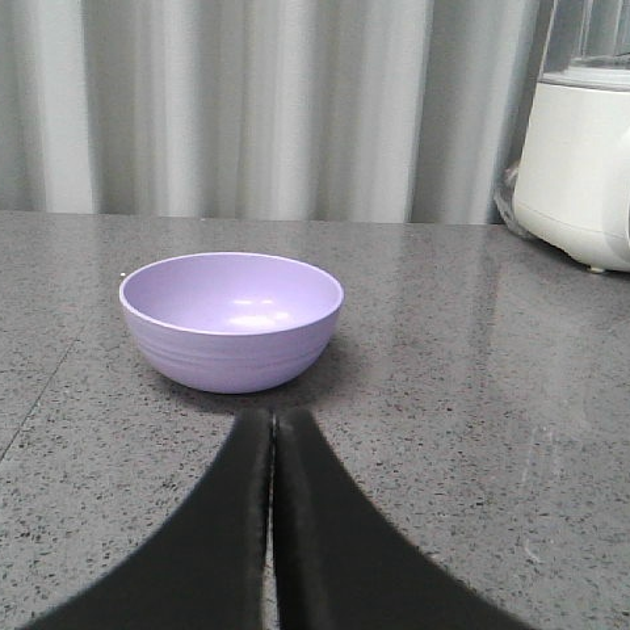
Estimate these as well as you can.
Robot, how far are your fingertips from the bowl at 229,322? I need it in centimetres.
32.4
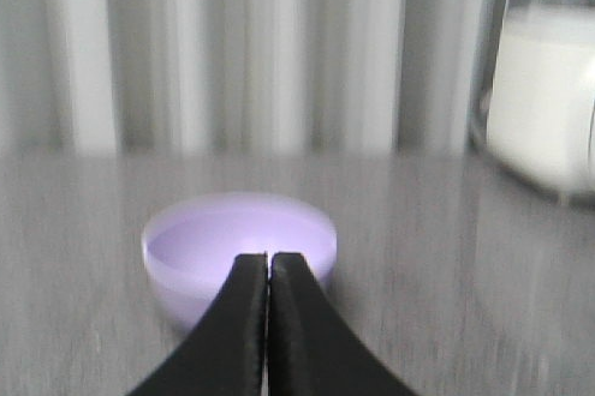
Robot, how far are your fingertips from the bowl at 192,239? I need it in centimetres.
34.2
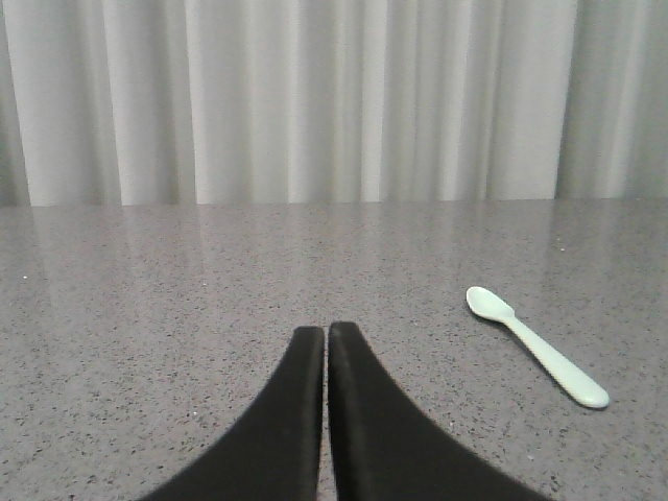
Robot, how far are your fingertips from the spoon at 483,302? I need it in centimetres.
35.0
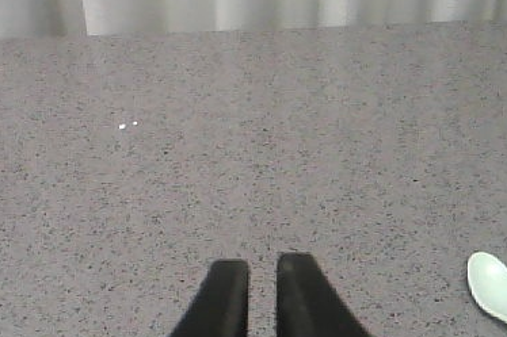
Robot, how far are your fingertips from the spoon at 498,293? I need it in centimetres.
34.1
